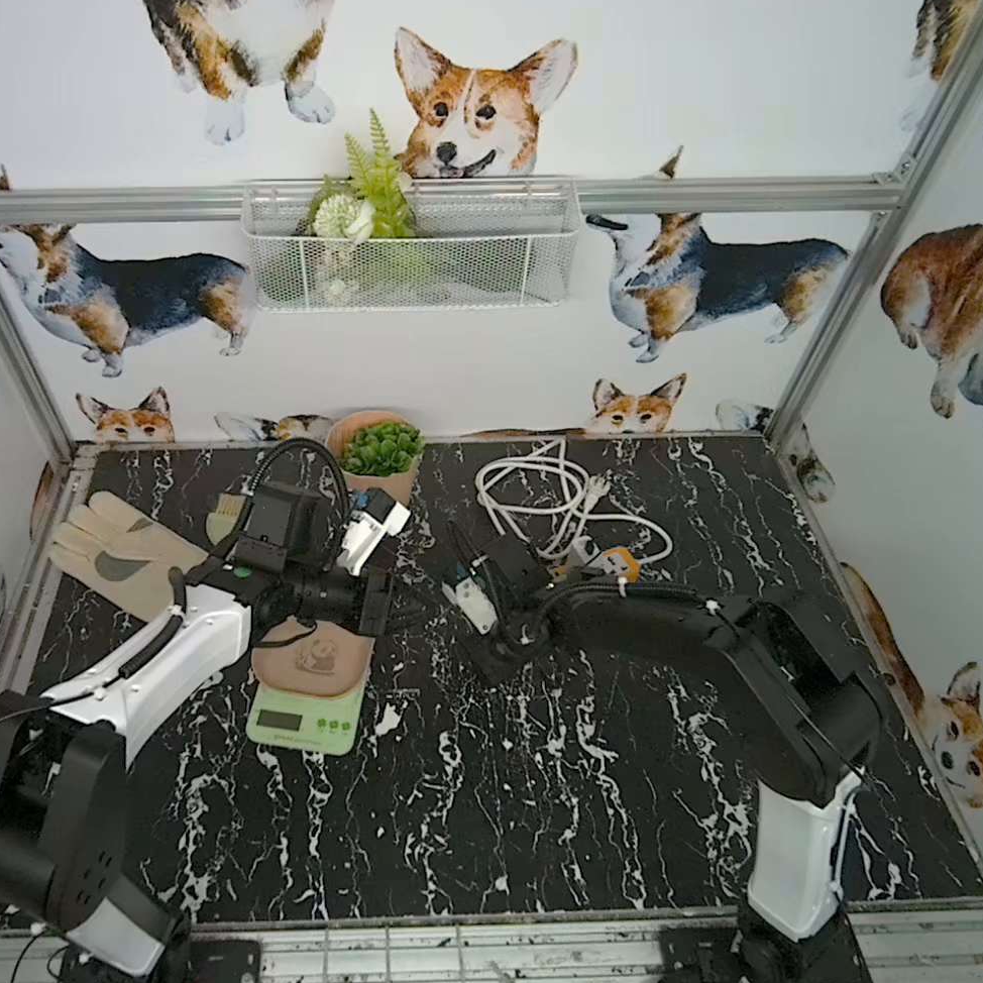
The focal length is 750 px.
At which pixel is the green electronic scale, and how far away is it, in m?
(277, 719), 0.914 m
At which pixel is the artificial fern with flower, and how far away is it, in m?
(370, 203), 0.833 m
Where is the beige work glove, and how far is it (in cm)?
(112, 548), 109.0 cm
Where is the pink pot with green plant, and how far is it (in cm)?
(375, 448), 104.4 cm
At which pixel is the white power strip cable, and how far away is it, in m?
(543, 497), 1.173 m
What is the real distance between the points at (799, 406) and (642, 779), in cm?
67.7
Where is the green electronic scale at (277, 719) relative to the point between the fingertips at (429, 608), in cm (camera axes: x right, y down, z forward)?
-18.0, 14.8, 9.9
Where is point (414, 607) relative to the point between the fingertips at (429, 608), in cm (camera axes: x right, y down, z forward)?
-1.6, 0.0, 1.1
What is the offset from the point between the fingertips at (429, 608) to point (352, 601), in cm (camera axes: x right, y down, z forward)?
-7.9, -1.5, -6.3
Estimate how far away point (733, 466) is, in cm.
121.4
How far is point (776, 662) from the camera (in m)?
0.576
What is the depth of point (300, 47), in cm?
83.0
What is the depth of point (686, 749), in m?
0.908
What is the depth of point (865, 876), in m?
0.820
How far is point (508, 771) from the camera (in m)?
0.890
